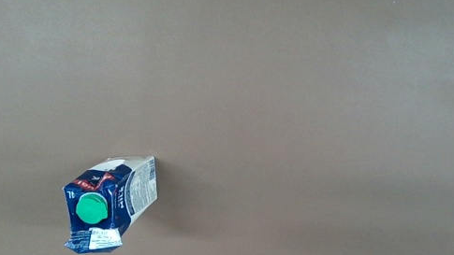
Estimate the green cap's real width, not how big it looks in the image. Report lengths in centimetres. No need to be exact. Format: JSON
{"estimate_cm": 3}
